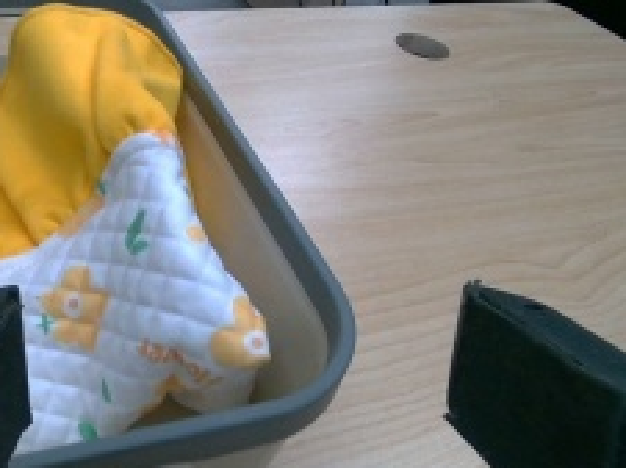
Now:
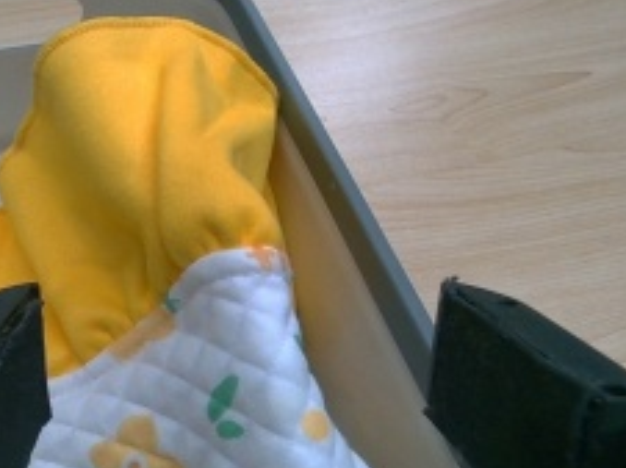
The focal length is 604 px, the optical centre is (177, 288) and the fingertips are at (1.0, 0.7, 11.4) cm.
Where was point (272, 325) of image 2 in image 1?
[168, 176]
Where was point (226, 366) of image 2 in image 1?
[137, 207]
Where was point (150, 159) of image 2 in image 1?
[90, 87]
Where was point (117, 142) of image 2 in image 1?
[68, 76]
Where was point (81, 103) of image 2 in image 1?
[44, 54]
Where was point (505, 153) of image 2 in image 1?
[372, 161]
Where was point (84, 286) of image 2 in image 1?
[40, 192]
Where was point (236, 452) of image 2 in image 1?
[143, 260]
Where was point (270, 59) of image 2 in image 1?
[177, 51]
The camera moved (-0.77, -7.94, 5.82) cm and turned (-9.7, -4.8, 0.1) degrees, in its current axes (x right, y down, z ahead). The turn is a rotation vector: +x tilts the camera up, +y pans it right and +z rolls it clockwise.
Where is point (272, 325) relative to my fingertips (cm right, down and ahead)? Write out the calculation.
In image 1: (168, 176)
Lens distortion: small
Without the rotation = (168, 176) rotated by (9.7, 4.8, -0.1) degrees = (219, 65)
Disparity in y = 65 - 325 = -260 px
Pixels from centre = 65 - 288 = -223 px
Depth = (focal length · move down - pixels from centre · move ahead) / disparity = (604 · (-7.94) - (-223) · 5.82) / (-260) = (-4795.76 - (-1297.86)) / (-260) = -3497.9 / (-260) = 13.5 cm
Right of the camera = (x - centre x) · depth / focal length = (272 - 177) · 13.5 / 604 = 2.1 cm
Down from the camera = (y - centre y) · depth / focal length = (325 - 288) · 13.5 / 604 = 0.8 cm
Offset = (right, down, depth) - fingertips = (2.1, 0.8, 13.5) - (1.0, 0.7, 11.4) = (1.1, 0.1, 2.1) cm
Between the fingers? no
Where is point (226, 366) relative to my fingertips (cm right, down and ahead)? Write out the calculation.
In image 1: (137, 207)
Lens distortion: small
Without the rotation = (137, 207) rotated by (9.7, 4.8, -0.1) degrees = (187, 100)
Disparity in y = 100 - 366 = -266 px
Pixels from centre = 100 - 288 = -188 px
Depth = (focal length · move down - pixels from centre · move ahead) / disparity = (604 · (-7.94) - (-188) · 5.82) / (-266) = (-4795.76 - (-1094.16)) / (-266) = -3701.6 / (-266) = 13.9 cm
Right of the camera = (x - centre x) · depth / focal length = (226 - 177) · 13.9 / 604 = 1.1 cm
Down from the camera = (y - centre y) · depth / focal length = (366 - 288) · 13.9 / 604 = 1.8 cm
Offset = (right, down, depth) - fingertips = (1.1, 1.8, 13.9) - (1.0, 0.7, 11.4) = (0.1, 1.1, 2.5) cm
Between the fingers? no
